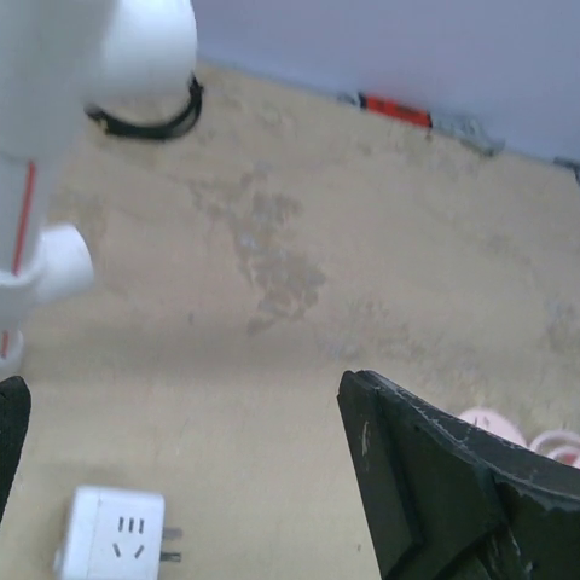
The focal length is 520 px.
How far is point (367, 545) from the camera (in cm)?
42.3
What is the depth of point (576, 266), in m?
0.703
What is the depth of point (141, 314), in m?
0.440
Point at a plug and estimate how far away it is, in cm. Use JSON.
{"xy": [109, 550], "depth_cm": 30.2}
